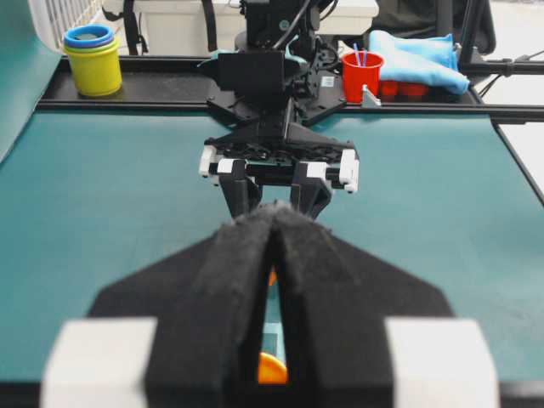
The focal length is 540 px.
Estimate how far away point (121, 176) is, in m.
0.657
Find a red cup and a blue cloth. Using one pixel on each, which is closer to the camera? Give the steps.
Red cup: pixel (362, 75), depth ≈ 79.4 cm
Blue cloth: pixel (416, 50), depth ≈ 90.4 cm
Comparison: 79.4 < 90.4
Answer: red cup
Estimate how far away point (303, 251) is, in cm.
7.9
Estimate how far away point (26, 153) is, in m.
0.694
